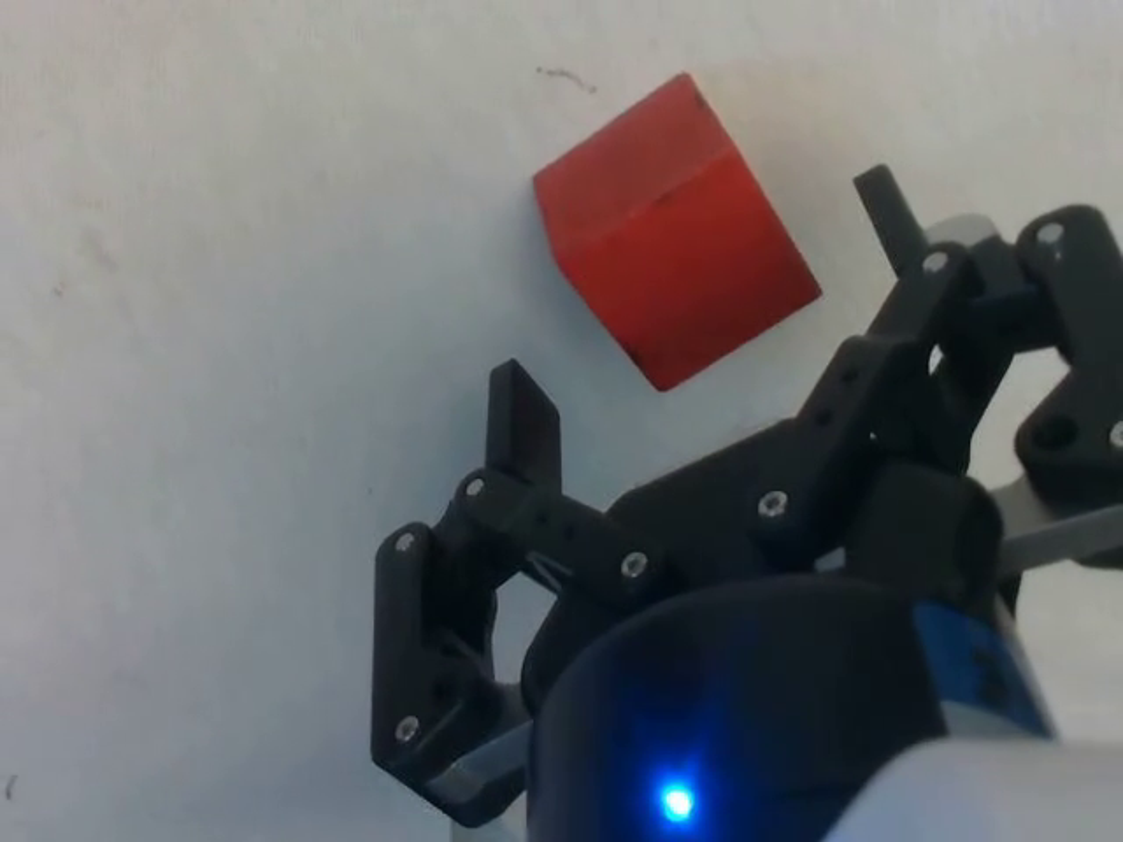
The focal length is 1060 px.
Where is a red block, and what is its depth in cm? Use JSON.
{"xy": [672, 244], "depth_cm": 24.7}
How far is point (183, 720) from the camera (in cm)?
39.6
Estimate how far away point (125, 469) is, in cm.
32.5
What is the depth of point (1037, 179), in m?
0.31
